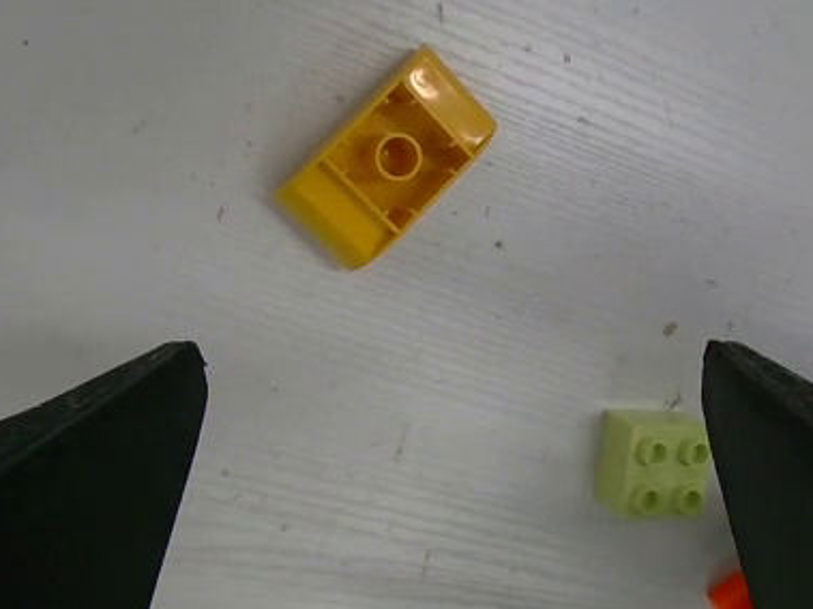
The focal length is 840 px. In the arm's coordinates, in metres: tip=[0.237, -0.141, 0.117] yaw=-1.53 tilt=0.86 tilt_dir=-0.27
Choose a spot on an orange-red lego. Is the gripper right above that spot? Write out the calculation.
Orange-red lego: pixel (728, 599)
Spot straight below the gripper: (338, 296)
Offset right in the image ≈ 0.142 m
Offset up in the image ≈ -0.121 m
Image right, in the arm's axes = (cos(yaw), sin(yaw)) = (cos(-1.53), sin(-1.53)) = (0.041, -0.999)
Image up, in the arm's axes = (-sin(yaw), cos(yaw)) = (0.999, 0.041)
Move = offset right × image right + offset up × image up = 0.142 × (0.041, -0.999) + (-0.121) × (0.999, 0.041) = (-0.115, -0.147) m
New position = tip + move = (0.237, -0.141) + (-0.115, -0.147) = (0.122, -0.288) m
Distance to move = √((-0.115)² + (-0.147)²) = 0.187 m
Lined up (within 0.02 m)? 0.187 ≥ 0.02, so no
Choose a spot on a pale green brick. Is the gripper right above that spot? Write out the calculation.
Pale green brick: pixel (653, 455)
Spot straight below the gripper: (338, 296)
Offset right in the image ≈ 0.099 m
Offset up in the image ≈ -0.055 m
Image right, in the arm's axes = (cos(yaw), sin(yaw)) = (cos(-1.53), sin(-1.53)) = (0.041, -0.999)
Image up, in the arm's axes = (-sin(yaw), cos(yaw)) = (0.999, 0.041)
Move = offset right × image right + offset up × image up = 0.099 × (0.041, -0.999) + (-0.055) × (0.999, 0.041) = (-0.051, -0.101) m
New position = tip + move = (0.237, -0.141) + (-0.051, -0.101) = (0.186, -0.242) m
Distance to move = √((-0.051)² + (-0.101)²) = 0.113 m
Lined up (within 0.02 m)? 0.113 ≥ 0.02, so no
